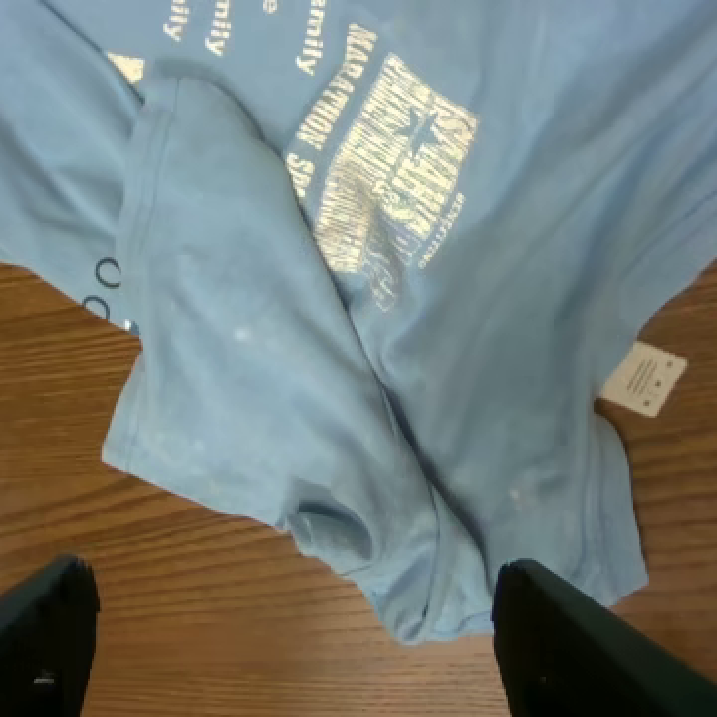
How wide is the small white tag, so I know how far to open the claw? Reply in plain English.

I'd say 2.2 centimeters.

